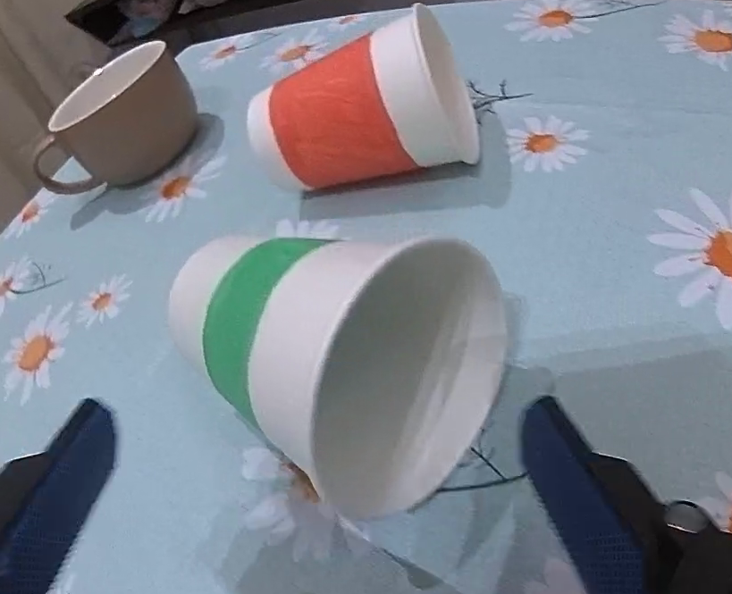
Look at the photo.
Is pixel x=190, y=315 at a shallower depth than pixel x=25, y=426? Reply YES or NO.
YES.
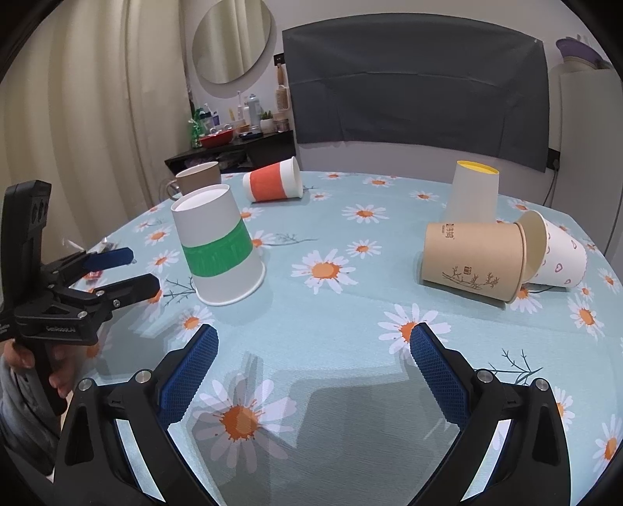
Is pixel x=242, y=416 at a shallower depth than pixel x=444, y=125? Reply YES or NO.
YES.
